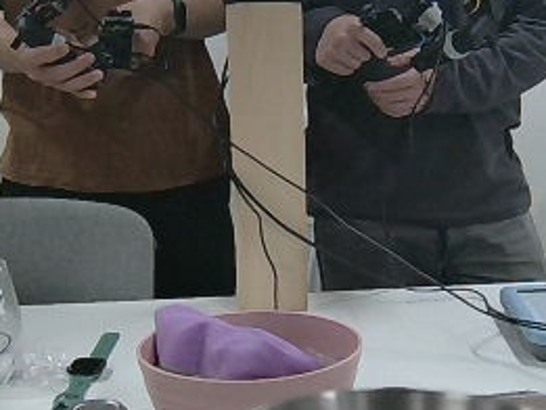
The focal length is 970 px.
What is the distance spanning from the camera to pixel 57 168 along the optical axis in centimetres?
166.5

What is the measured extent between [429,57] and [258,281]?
389 mm

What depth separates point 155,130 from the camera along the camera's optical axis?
5.449 feet

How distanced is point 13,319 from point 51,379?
0.309 metres

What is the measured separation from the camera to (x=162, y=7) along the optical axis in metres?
1.584

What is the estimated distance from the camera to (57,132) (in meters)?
1.651

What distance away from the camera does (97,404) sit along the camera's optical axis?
82.9 centimetres

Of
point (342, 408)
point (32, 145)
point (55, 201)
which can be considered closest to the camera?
point (342, 408)

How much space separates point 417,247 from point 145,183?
47.4 cm

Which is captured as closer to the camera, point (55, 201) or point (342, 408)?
point (342, 408)

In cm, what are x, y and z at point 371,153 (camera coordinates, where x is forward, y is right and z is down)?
(157.1, 15.9, -8.2)

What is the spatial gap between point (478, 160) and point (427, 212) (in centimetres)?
11.8

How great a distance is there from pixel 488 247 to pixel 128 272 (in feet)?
2.010

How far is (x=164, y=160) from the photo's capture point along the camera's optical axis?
167.5 cm

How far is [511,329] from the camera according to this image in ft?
3.831

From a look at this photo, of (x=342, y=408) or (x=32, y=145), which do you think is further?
(x=32, y=145)

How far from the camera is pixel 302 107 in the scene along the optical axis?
1.248 m

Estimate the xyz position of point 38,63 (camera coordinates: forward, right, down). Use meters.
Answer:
(1.452, -0.340, -0.204)

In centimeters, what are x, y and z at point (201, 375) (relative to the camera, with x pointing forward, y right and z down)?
(82.7, -6.1, 14.6)

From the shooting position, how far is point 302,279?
1.272m

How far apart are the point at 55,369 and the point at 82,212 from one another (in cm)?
37.1

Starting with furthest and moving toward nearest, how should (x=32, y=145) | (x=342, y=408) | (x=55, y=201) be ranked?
1. (x=32, y=145)
2. (x=55, y=201)
3. (x=342, y=408)
